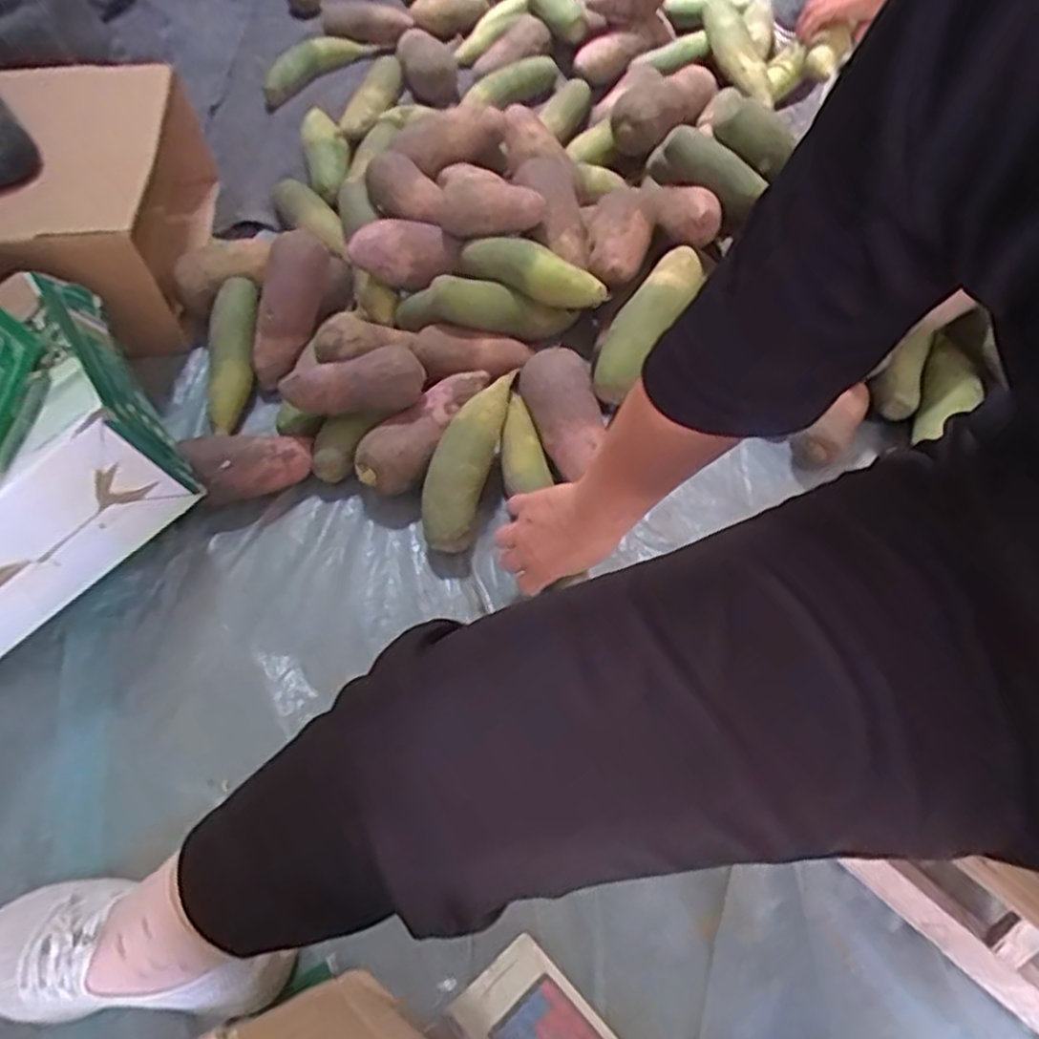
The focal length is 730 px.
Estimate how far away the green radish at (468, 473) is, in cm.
74.4
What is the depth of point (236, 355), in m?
0.825
